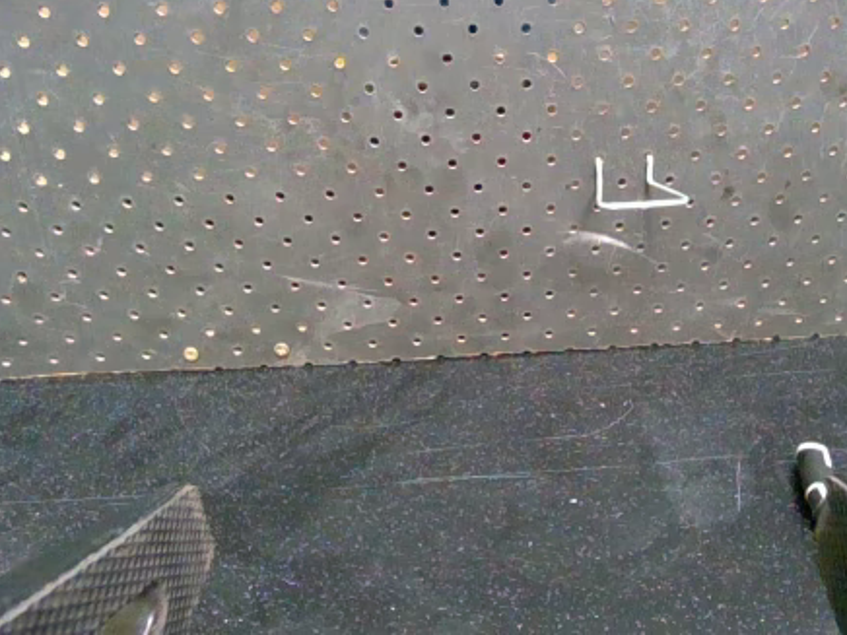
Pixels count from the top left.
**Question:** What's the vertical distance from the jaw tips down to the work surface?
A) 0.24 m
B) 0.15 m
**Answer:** B

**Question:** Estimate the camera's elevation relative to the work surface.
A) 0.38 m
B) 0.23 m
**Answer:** B

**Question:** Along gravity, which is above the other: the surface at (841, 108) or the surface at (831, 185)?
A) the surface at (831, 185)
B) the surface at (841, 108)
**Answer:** B

